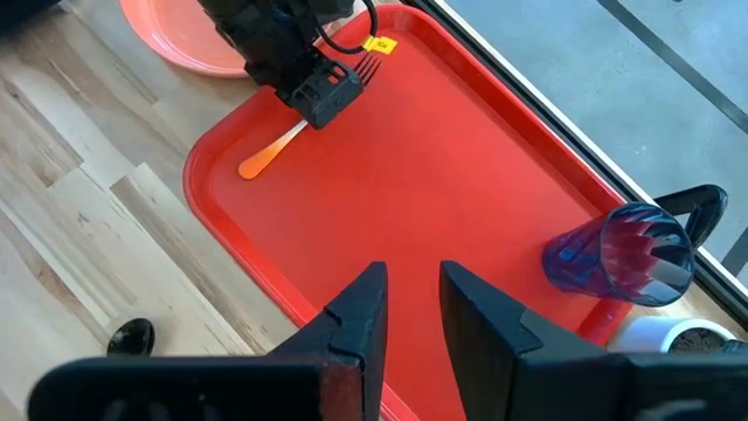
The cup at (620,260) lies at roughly 38.4 centimeters from the camera.
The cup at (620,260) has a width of 8.0 centimeters.
